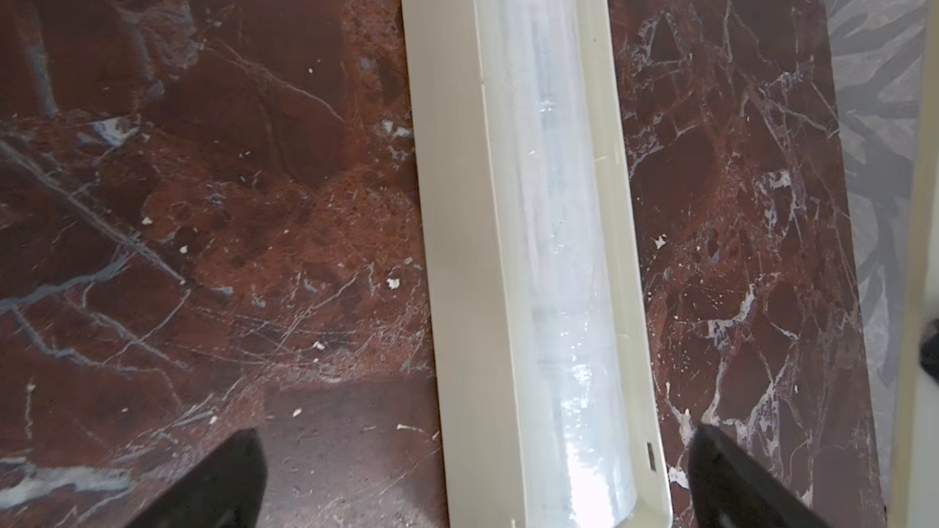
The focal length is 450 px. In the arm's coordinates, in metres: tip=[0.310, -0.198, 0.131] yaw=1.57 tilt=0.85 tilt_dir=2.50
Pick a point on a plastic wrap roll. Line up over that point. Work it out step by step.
Plastic wrap roll: pixel (556, 189)
Spot straight below the gripper: (315, 367)
Gap right in the picture ≈ 0.072 m
Gap up in the picture ≈ 0.069 m
Picture right, in the arm's axes = (cos(yaw), sin(yaw)) = (cos(1.57), sin(1.57)) = (0.001, 1.000)
Picture up, in the arm's axes = (-sin(yaw), cos(yaw)) = (-1.000, 0.001)
Move = gap right * picture right + gap up * picture up = 0.072 * (0.001, 1.000) + 0.069 * (-1.000, 0.001) = (-0.069, 0.072) m
New position = tip + move = (0.310, -0.198) + (-0.069, 0.072) = (0.241, -0.126) m
Distance to move = sqrt((-0.069)^2 + 0.072^2) = 0.100 m
Lined up to begin with (within 0.02 m)? 0.100 >= 0.02, so no
